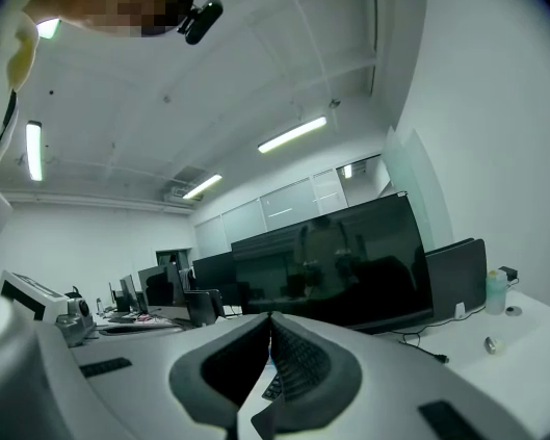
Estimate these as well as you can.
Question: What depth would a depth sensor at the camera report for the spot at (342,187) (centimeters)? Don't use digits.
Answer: two hundred sixty-five centimetres

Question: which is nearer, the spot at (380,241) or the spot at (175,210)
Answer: the spot at (380,241)

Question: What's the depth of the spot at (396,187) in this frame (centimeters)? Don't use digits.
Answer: two hundred eighteen centimetres

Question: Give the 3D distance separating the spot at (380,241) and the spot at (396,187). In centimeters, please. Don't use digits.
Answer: two hundred fifty-four centimetres

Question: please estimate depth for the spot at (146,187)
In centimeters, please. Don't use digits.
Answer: three hundred twenty-five centimetres

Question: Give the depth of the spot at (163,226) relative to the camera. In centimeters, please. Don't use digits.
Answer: three hundred fifty-seven centimetres

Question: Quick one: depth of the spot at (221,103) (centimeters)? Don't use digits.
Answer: two hundred twenty-two centimetres

